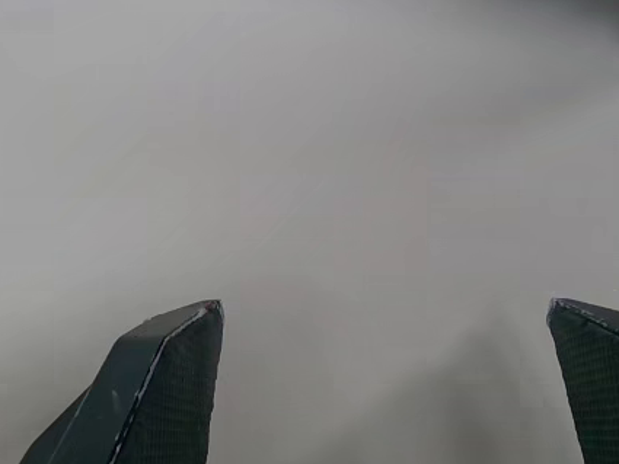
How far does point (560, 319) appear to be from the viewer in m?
0.094

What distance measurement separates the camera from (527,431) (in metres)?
0.100

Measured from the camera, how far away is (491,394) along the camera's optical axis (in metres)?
0.106

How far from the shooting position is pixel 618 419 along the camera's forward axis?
74 millimetres

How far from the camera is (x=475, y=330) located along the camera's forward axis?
11.7 centimetres

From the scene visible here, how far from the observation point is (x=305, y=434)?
10.5 cm

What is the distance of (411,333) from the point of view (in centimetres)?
11.8

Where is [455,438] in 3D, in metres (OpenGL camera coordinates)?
(0.027, -0.038, -0.102)

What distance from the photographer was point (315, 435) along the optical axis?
0.344ft

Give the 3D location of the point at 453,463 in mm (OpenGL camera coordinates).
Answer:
(26, -42, -99)

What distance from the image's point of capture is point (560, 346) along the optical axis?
0.094 meters

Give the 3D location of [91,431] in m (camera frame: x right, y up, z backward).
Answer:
(-0.024, -0.022, -0.062)
